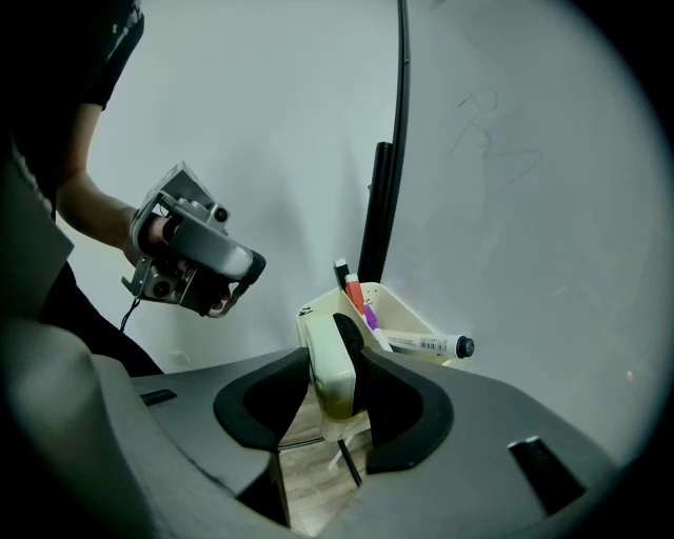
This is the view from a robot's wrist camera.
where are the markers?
they're in the cream plastic container by the whiteboard.

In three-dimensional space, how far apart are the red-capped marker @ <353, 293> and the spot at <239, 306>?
~0.654 m.

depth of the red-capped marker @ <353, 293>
~0.156 m.

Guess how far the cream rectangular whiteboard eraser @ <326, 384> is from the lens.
~0.079 m.

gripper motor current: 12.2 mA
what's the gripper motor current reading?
the gripper motor current is 12.2 mA.

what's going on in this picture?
a gripper is holding a pale block-shaped object in front of a whiteboard, while a person on the left holds another handheld device.

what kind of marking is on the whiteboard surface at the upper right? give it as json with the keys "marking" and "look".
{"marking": "scribble", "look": "thin dark squiggly lines"}

